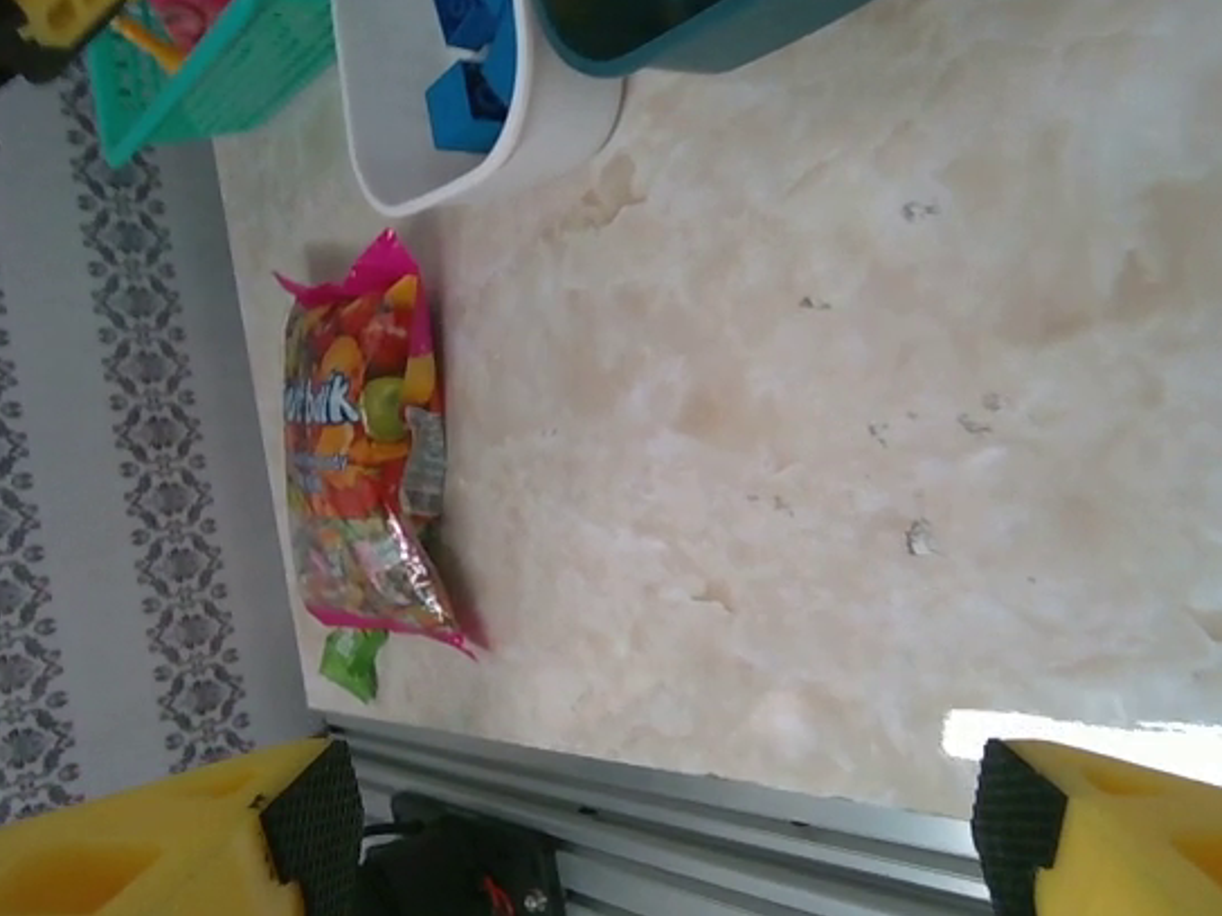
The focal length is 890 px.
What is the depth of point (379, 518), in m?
0.53
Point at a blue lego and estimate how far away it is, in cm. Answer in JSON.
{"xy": [466, 113], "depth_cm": 43.3}
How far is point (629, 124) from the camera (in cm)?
40.0
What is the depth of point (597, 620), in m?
0.46
